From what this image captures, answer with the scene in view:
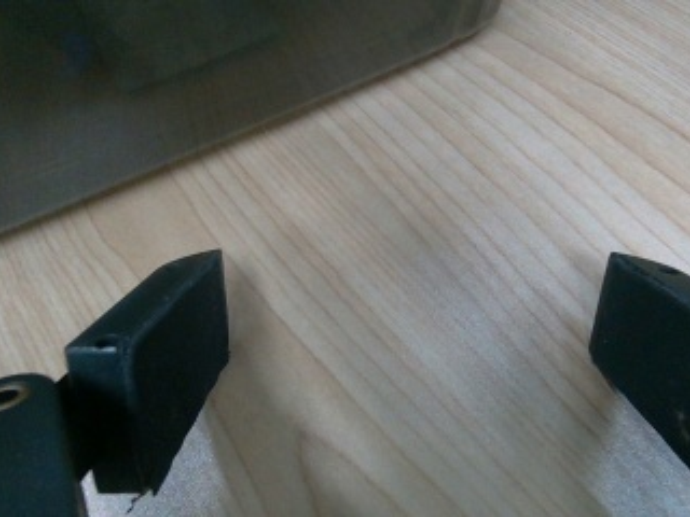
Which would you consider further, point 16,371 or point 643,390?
point 16,371

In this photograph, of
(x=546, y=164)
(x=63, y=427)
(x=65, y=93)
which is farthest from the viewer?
(x=546, y=164)

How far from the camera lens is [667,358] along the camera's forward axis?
0.07m

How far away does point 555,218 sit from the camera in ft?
0.38

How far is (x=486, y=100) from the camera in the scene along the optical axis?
0.13 meters

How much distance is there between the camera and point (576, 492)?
86mm

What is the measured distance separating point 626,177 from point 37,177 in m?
0.15

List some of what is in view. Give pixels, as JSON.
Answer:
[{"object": "container wall", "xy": [126, 98]}]

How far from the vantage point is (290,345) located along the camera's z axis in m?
0.10

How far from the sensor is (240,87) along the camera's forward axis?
0.397ft

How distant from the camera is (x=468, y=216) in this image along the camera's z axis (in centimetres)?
11.6

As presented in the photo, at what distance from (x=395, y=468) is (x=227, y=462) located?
33mm

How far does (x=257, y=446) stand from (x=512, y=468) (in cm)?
5.0

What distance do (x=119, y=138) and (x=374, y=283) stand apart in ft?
0.23

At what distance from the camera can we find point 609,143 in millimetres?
125

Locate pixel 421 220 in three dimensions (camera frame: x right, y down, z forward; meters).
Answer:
(0.019, -0.009, 0.116)

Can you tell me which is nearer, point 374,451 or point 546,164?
point 374,451

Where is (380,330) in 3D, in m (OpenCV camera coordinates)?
(0.008, 0.016, 0.103)
